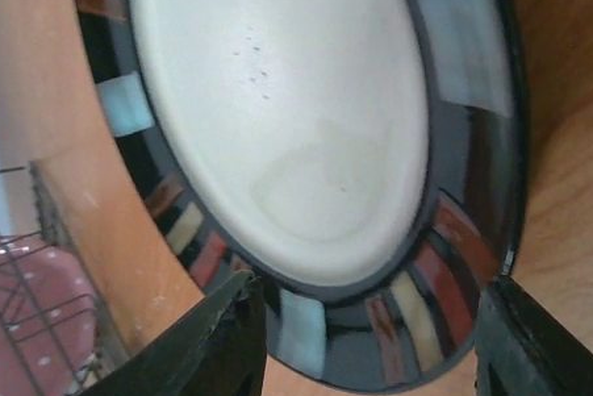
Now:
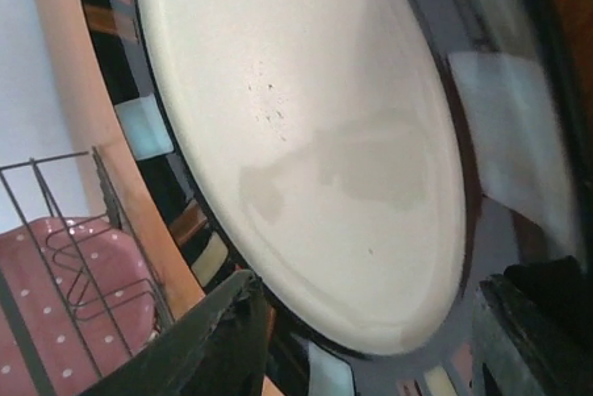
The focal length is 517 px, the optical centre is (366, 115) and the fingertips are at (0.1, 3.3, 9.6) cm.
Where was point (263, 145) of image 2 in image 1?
[246, 108]
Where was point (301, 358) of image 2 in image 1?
[276, 306]
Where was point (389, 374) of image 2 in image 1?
[358, 296]
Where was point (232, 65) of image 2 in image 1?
[219, 34]
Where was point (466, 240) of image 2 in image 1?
[428, 146]
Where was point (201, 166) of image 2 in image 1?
[181, 138]
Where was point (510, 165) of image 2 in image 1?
[467, 67]
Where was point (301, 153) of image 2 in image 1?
[284, 108]
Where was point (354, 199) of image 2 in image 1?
[336, 151]
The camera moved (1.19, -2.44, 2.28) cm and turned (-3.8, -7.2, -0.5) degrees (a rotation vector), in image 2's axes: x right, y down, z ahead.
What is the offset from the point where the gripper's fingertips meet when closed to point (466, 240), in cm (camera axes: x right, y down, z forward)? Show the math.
Same point in image 1: (428, 146)
Lens distortion: small
Without the rotation = (428, 146) rotated by (3.8, 7.2, 0.5) degrees = (495, 113)
Parallax in y = 113 − 240 = -127 px
Pixels from centre = 113 − 115 = -2 px
Depth = (focal length × move down − pixels from centre × move ahead) ÷ parallax = (517 × (-2.44) − (-2) × 2.28) ÷ (-127) = (-1261.48 − (-4.56)) ÷ (-127) = -1256.92 ÷ (-127) = 9.9 cm
Right of the camera = (x − centre x) × depth ÷ focal length = (466 − 366) × 9.9 ÷ 517 = 1.9 cm
Down from the camera = (y − centre y) × depth ÷ focal length = (240 − 115) × 9.9 ÷ 517 = 2.4 cm
Offset = (right, down, depth) − fingertips = (1.9, 2.4, 9.9) − (0.1, 3.3, 9.6) = (1.8, -0.9, 0.3) cm
Between the fingers? maybe
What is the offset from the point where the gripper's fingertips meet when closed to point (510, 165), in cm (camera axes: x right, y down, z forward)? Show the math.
Same point in image 1: (467, 67)
Lens distortion: small
Without the rotation = (467, 67) rotated by (3.8, 7.2, 0.5) degrees = (538, 31)
Parallax in y = 31 − 165 = -134 px
Pixels from centre = 31 − 115 = -84 px
Depth = (focal length × move down − pixels from centre × move ahead) ÷ parallax = (517 × (-2.44) − (-84) × 2.28) ÷ (-134) = (-1261.48 − (-191.52)) ÷ (-134) = -1069.96 ÷ (-134) = 8.0 cm
Right of the camera = (x − centre x) × depth ÷ focal length = (510 − 366) × 8.0 ÷ 517 = 2.2 cm
Down from the camera = (y − centre y) × depth ÷ focal length = (165 − 115) × 8.0 ÷ 517 = 0.8 cm
Offset = (right, down, depth) − fingertips = (2.2, 0.8, 8.0) − (0.1, 3.3, 9.6) = (2.1, -2.5, -1.6) cm
Between the fingers? no
